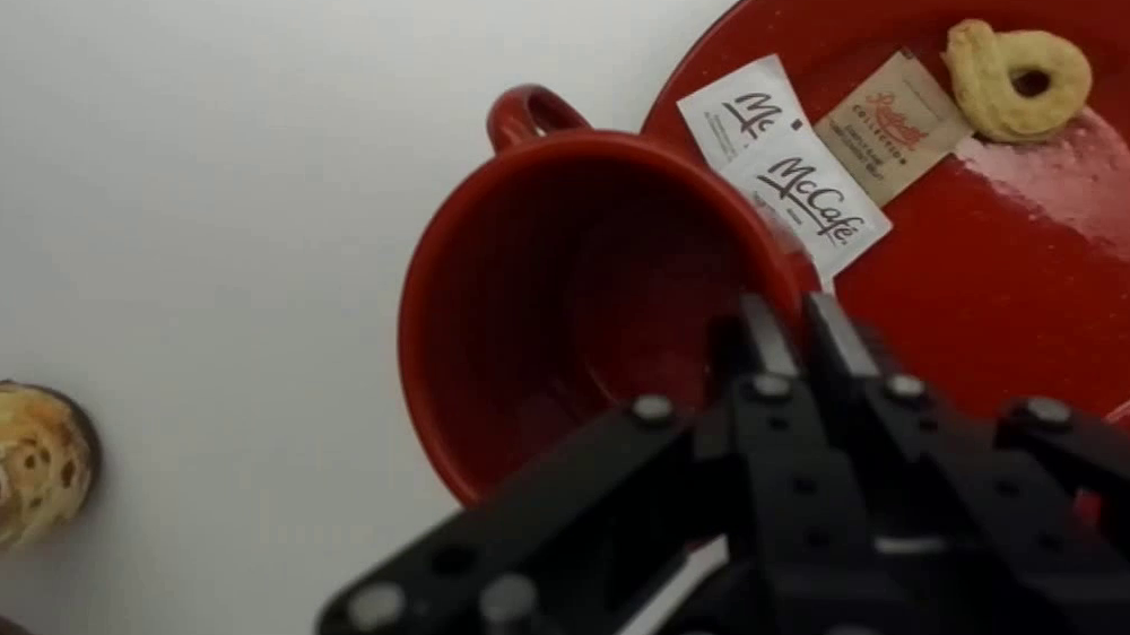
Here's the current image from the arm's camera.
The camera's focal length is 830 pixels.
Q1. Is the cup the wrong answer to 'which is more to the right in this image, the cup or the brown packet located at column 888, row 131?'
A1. yes

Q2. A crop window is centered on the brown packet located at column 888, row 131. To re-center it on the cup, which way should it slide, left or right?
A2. left

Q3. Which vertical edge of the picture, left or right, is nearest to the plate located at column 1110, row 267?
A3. right

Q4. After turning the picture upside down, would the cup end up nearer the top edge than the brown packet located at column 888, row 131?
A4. yes

